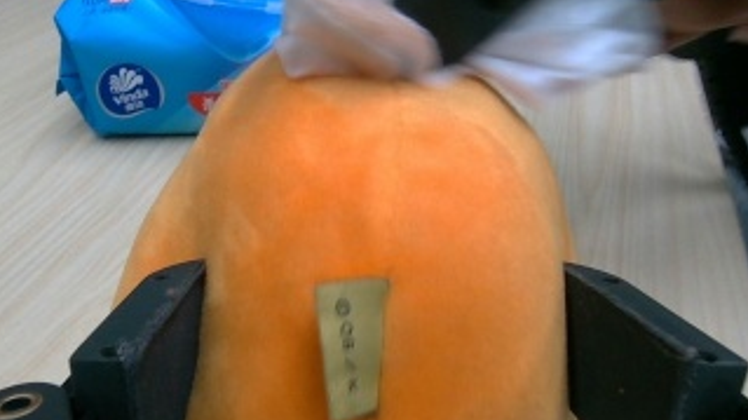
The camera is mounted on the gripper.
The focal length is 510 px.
Q1. What would the little sticker label measure tip to tip in cm?
A1. About 1.8 cm

